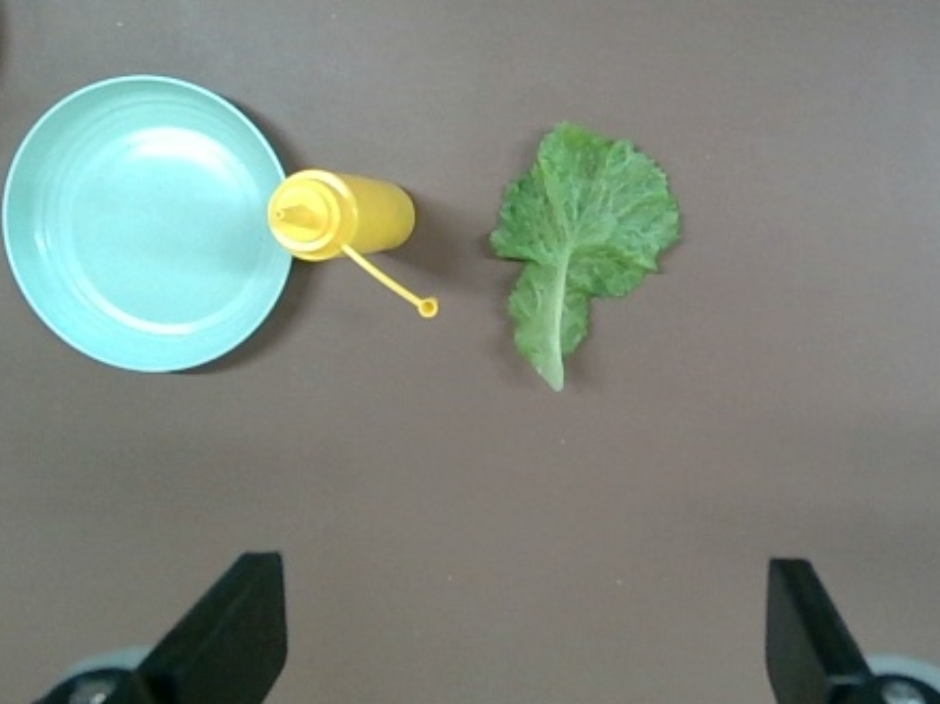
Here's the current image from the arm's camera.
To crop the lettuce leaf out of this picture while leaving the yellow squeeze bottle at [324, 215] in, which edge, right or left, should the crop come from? Right
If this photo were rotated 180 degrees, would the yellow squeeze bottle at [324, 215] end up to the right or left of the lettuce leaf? Right
